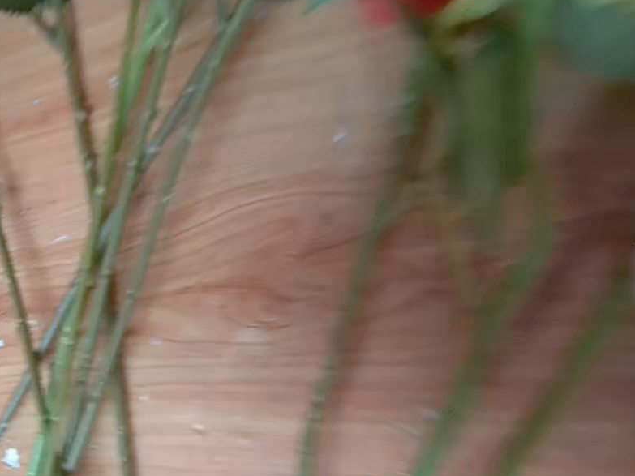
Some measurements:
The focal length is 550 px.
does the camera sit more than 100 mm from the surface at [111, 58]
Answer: yep
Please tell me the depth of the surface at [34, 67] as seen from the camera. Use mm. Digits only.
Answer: 214
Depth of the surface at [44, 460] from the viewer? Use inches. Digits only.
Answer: 7.1
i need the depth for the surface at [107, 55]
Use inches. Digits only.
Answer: 8.3
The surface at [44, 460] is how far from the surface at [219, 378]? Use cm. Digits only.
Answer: 7.7
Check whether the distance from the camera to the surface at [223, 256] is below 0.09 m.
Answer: nope
